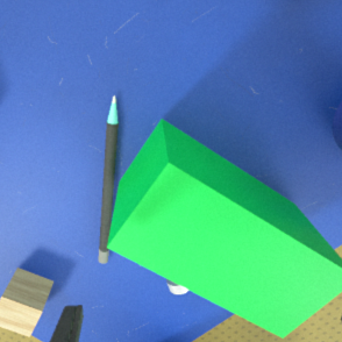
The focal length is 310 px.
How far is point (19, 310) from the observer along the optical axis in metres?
0.225

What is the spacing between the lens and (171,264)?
6.28 inches

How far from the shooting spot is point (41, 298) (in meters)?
0.236

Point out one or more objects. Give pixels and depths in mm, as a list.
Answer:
- block (222, 234): 154 mm
- pen (108, 182): 215 mm

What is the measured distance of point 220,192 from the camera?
0.148 m
